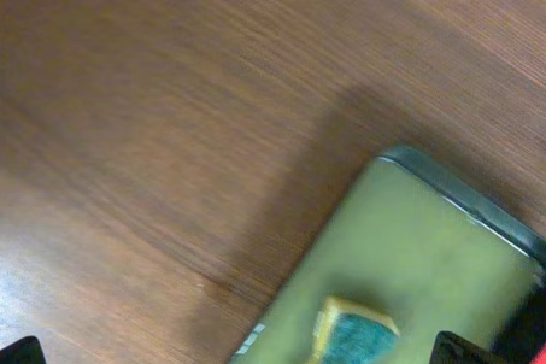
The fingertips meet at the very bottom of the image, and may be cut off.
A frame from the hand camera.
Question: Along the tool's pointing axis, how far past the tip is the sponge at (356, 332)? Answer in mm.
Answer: About 155 millimetres, forward only.

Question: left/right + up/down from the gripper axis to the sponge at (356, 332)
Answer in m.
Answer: Go 0.086 metres right and 0.133 metres down.

